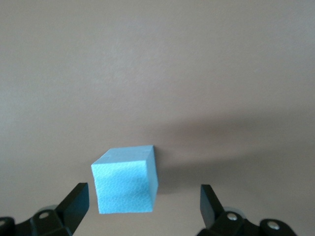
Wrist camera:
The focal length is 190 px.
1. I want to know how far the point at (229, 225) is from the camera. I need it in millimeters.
97 mm
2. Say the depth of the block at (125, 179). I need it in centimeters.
20.1 cm
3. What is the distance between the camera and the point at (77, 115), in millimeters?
260 mm
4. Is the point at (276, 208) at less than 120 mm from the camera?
no
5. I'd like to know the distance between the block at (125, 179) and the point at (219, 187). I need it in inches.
5.1 in
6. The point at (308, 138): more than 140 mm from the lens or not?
yes
